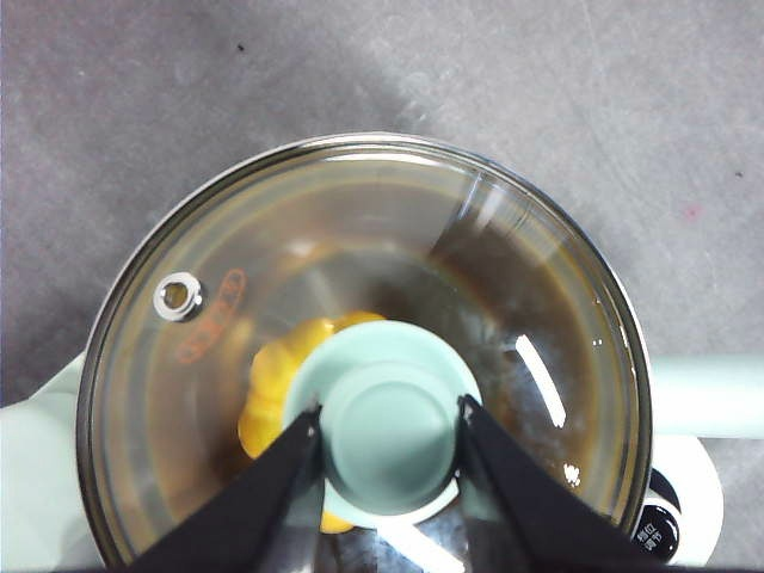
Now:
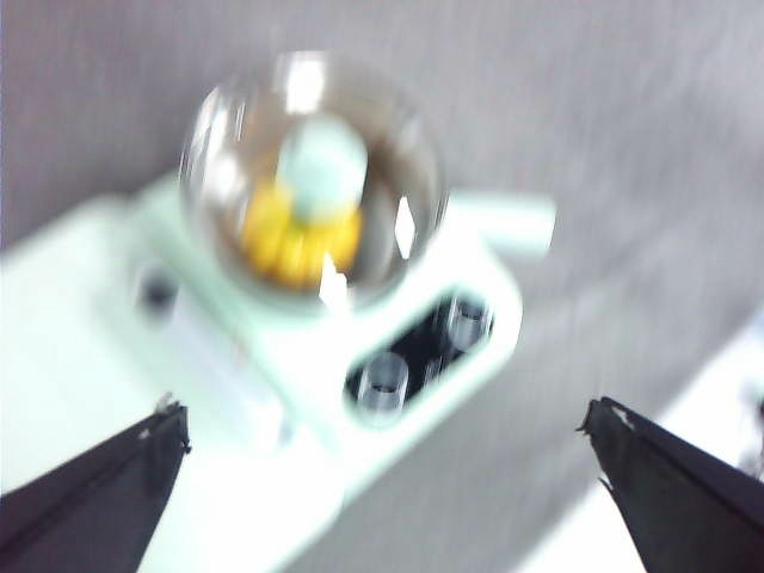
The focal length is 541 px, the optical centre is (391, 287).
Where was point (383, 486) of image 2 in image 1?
out of view
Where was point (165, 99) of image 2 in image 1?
[117, 147]
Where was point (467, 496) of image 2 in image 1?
out of view
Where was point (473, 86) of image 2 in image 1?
[608, 65]
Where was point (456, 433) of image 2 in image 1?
out of view
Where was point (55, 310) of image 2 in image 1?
out of view
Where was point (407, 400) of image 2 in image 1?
out of view
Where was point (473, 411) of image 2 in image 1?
out of view
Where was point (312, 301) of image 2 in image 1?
out of view
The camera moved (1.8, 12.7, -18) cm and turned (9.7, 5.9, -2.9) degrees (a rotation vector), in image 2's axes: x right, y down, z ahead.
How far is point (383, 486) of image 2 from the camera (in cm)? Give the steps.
In image 1: out of view, so can't triangulate
Depth ≈ 42.8 cm
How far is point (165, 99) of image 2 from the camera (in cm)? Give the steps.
In image 1: (117, 147)
Lens distortion: small
With the camera's turn undone = (117, 147) rotated by (-9.7, -5.9, 2.9) degrees = (59, 221)
Disparity in y = 221 - 99 = 122 px
Pixels from centre = 221 - 287 = -66 px
Depth = (focal length · move down - pixels from centre · move ahead) / disparity = (541 · 12.7 - (-66) · (-18)) / 122 = (6870.7 - 1188) / 122 = 5682.7 / 122 = 46.6 cm
